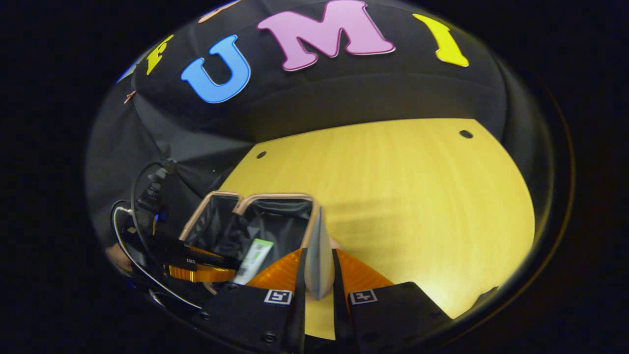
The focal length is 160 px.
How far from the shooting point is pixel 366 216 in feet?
1.042

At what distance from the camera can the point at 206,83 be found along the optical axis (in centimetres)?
37.7

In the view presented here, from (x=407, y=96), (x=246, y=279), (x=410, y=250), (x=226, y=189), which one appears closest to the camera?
(x=410, y=250)

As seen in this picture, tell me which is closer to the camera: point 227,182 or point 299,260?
point 299,260

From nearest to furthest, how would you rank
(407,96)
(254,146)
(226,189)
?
(407,96) < (226,189) < (254,146)

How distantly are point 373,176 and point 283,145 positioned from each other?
458 mm

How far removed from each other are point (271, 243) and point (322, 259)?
27.2 cm

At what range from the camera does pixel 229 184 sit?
64.2 centimetres

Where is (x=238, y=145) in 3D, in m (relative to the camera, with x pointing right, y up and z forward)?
(-0.411, 0.216, 0.745)

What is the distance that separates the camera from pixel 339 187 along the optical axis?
404mm

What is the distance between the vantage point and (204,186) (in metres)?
0.690

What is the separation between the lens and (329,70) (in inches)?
14.54

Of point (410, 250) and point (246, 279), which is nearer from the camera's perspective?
point (410, 250)

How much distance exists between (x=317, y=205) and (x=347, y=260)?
0.187m

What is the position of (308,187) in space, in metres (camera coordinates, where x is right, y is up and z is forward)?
(-0.020, -0.019, 0.445)

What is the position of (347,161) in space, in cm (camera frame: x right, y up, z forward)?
(9.5, 6.8, 46.1)

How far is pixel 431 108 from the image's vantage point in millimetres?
400

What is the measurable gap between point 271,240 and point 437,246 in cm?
35.7

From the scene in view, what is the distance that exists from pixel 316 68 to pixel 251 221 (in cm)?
55.4

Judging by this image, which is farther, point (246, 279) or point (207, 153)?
point (207, 153)

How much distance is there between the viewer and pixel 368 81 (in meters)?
0.384

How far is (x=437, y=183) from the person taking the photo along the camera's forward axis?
0.291 m

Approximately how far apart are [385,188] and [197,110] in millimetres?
813
